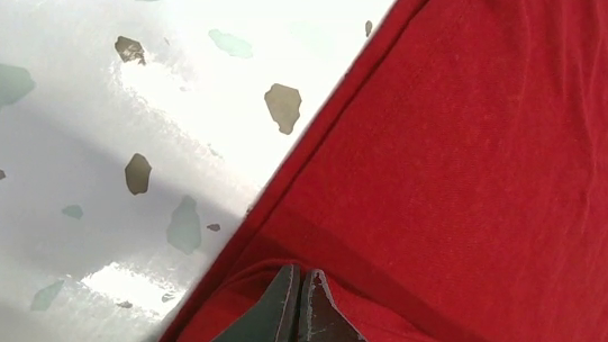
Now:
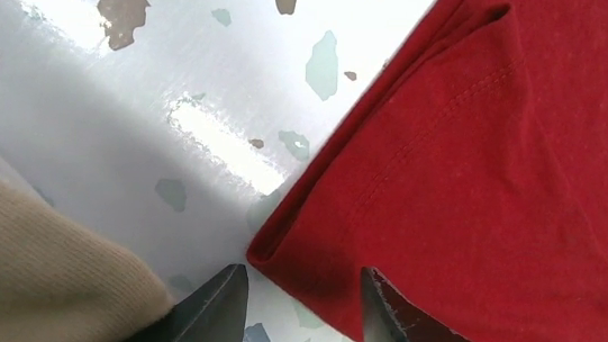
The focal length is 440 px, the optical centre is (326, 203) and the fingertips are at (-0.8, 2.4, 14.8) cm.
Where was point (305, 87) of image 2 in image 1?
[168, 247]
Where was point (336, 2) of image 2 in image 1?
[191, 171]
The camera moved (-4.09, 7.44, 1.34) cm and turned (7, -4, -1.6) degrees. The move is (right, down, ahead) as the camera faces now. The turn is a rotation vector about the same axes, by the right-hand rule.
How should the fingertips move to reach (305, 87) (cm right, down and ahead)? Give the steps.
Same point in image 1: (168, 247)
Lens distortion: small
Corrected for the turn = (168, 247) rotated by (-7, 4, 1.6) degrees = (197, 297)
Parallax in y = 297 − 87 = 210 px
Pixels from centre = 297 − 203 = 94 px
Depth = (focal length × move down − pixels from centre × move ahead) ÷ parallax = (440 × 7.44 − 94 × 1.34) ÷ 210 = (3273.6 − 125.96) ÷ 210 = 3147.64 ÷ 210 = 15.0 cm
Right of the camera = (x − centre x) × depth ÷ focal length = (305 − 326) × 15.0 ÷ 440 = -0.7 cm
Down from the camera = (y − centre y) × depth ÷ focal length = (87 − 203) × 15.0 ÷ 440 = -4.0 cm
Offset = (right, down, depth) − fingertips = (-0.7, -4.0, 15.0) − (-0.8, 2.4, 14.8) = (0.1, -6.4, 0.2) cm
Between the fingers? no
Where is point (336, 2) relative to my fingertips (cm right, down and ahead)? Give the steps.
Same point in image 1: (191, 171)
Lens distortion: small
Corrected for the turn = (191, 171) rotated by (-7, 4, 1.6) degrees = (224, 222)
Parallax in y = 222 − 2 = 220 px
Pixels from centre = 222 − 203 = 19 px
Depth = (focal length × move down − pixels from centre × move ahead) ÷ parallax = (440 × 7.44 − 19 × 1.34) ÷ 220 = (3273.6 − 25.46) ÷ 220 = 3248.14 ÷ 220 = 14.8 cm
Right of the camera = (x − centre x) × depth ÷ focal length = (336 − 326) × 14.8 ÷ 440 = 0.3 cm
Down from the camera = (y − centre y) × depth ÷ focal length = (2 − 203) × 14.8 ÷ 440 = -6.8 cm
Offset = (right, down, depth) − fingertips = (0.3, -6.8, 14.8) − (-0.8, 2.4, 14.8) = (1.1, -9.2, 0.0) cm
Between the fingers? no
